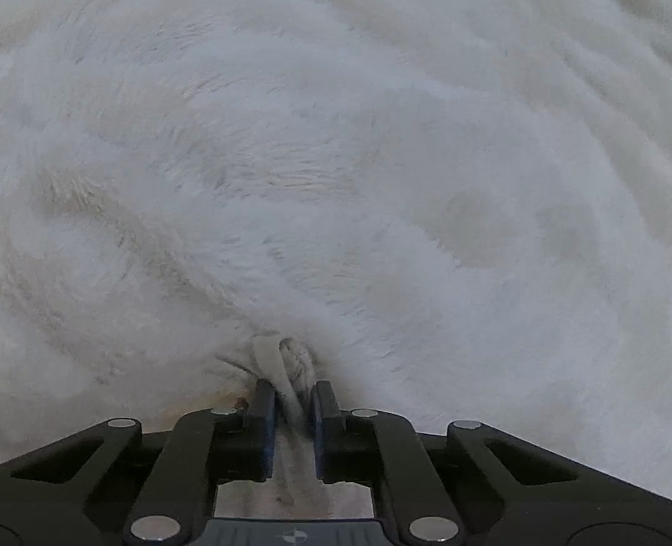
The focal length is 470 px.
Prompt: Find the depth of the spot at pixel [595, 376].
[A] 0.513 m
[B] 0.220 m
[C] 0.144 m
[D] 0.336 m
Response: [B]

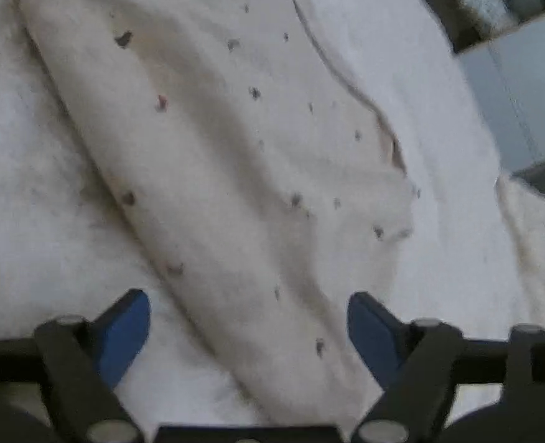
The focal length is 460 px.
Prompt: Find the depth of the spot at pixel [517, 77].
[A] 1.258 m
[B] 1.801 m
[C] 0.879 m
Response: [B]

